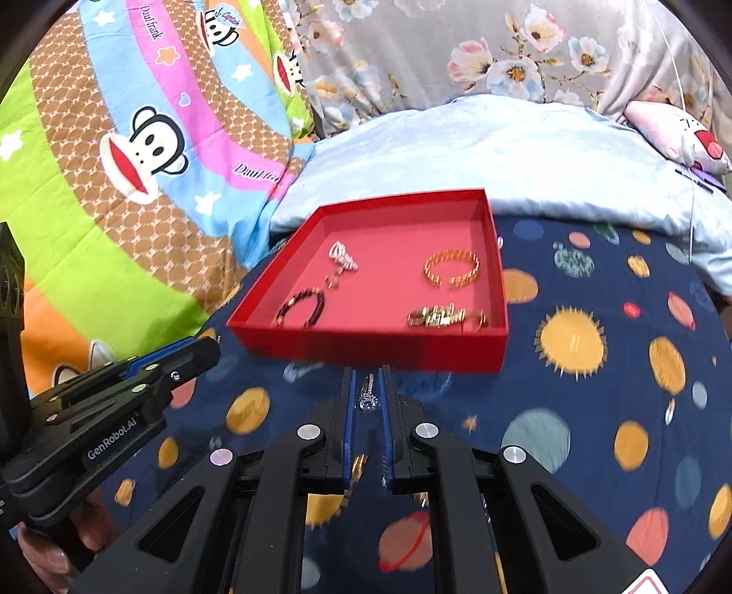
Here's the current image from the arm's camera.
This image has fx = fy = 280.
viewer distance to the spot at pixel (x=581, y=397): 155 mm
viewer distance to the spot at pixel (x=137, y=243): 321 mm
viewer distance to the spot at pixel (x=217, y=390): 253 mm
viewer distance to the spot at pixel (x=515, y=415): 166 mm
viewer distance to the spot at pixel (x=361, y=79): 831 mm
